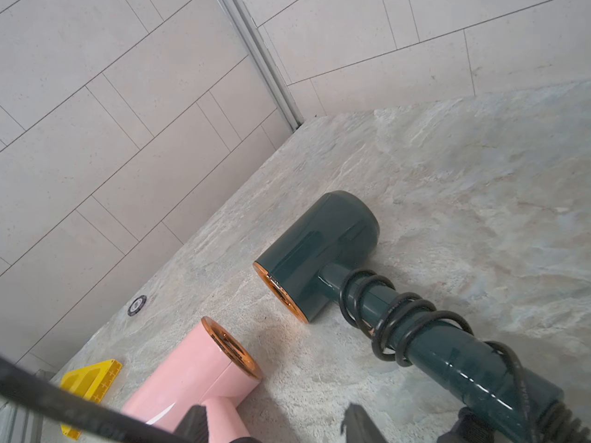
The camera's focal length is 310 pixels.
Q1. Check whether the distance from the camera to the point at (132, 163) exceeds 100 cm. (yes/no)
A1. no

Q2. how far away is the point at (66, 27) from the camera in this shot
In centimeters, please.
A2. 52.7

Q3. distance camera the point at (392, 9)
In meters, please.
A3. 0.468

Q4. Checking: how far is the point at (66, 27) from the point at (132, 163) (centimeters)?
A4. 22.9

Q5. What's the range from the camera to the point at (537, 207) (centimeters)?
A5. 27.5

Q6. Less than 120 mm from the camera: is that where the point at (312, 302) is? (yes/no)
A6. no

